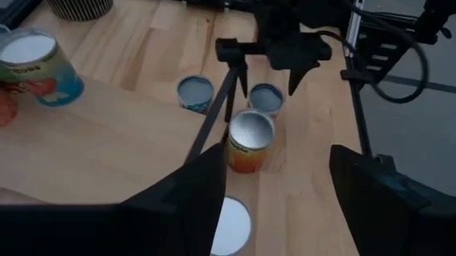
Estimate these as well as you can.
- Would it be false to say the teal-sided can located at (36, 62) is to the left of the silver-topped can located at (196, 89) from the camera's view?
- No
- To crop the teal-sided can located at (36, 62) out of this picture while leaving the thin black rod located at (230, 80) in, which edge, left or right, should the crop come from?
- Left
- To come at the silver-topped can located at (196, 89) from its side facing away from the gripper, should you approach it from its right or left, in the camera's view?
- Left
